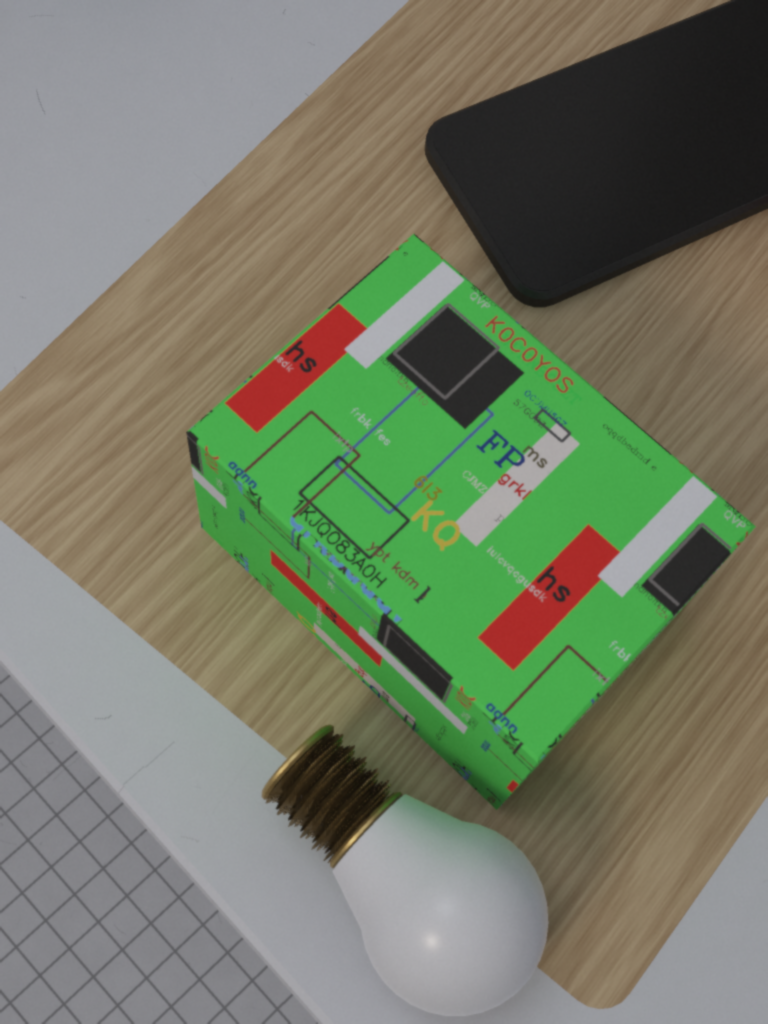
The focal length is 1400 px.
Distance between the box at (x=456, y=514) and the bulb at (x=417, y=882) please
8.6 cm
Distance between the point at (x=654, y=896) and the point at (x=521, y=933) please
5.9 cm
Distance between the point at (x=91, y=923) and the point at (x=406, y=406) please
76.8 cm
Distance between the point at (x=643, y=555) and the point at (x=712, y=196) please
15.9 cm
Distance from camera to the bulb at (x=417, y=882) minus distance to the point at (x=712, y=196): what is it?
-11.4 cm
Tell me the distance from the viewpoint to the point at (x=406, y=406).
34.1 cm
